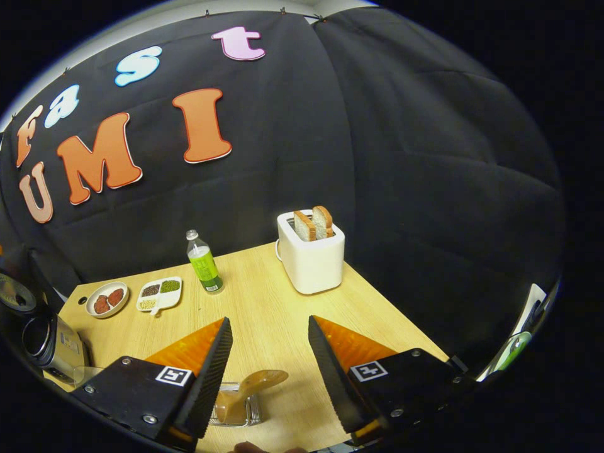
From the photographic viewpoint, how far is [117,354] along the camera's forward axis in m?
0.230

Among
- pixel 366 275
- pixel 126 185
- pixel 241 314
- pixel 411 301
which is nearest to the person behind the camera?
pixel 241 314

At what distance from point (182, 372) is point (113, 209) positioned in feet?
2.514

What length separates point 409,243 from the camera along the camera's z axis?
0.664 meters

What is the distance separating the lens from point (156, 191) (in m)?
0.540

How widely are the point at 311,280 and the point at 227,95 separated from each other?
2.226 feet

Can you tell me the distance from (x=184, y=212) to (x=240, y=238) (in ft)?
0.781

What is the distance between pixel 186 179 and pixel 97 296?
0.613 meters

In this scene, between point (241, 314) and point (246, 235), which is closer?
point (241, 314)

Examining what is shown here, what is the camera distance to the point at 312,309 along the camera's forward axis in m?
0.423

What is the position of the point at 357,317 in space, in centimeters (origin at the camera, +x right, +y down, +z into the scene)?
(12.9, 21.7, 38.5)

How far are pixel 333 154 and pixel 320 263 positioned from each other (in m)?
0.515

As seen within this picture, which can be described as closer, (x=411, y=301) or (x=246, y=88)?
(x=246, y=88)

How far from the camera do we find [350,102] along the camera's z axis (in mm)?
643

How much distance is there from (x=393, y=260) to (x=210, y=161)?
78.7 cm

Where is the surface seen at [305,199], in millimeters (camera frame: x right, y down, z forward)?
(15, -119, 770)

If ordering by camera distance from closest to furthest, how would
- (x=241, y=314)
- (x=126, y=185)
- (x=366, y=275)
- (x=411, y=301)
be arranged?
1. (x=241, y=314)
2. (x=126, y=185)
3. (x=411, y=301)
4. (x=366, y=275)

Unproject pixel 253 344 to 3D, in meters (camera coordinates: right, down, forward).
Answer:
(-0.086, 0.271, 0.335)

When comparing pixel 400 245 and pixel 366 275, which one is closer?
pixel 400 245

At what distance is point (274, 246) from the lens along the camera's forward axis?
717 millimetres

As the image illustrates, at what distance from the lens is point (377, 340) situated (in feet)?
1.038

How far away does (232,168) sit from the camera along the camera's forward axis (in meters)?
0.619

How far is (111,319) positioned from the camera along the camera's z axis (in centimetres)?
33.6
